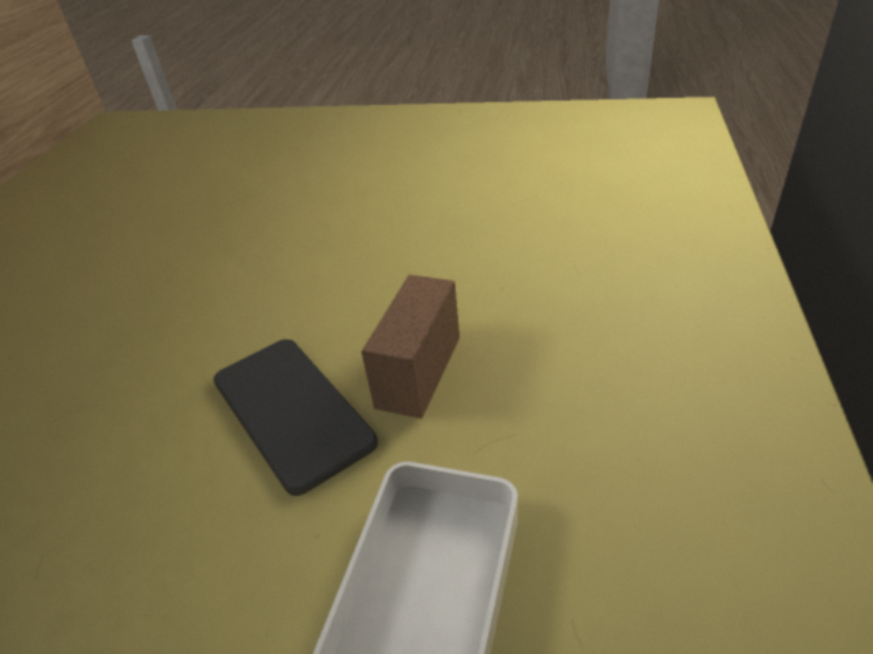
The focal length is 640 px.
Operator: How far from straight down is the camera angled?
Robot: approx. 49 deg
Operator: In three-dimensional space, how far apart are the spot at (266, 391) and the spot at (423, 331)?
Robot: approx. 13.7 centimeters
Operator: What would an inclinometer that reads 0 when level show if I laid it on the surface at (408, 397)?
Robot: approx. 90 deg
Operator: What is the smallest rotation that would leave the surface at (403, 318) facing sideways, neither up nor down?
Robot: approx. 90 deg
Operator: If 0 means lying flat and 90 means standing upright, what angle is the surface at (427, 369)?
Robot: approx. 90 deg
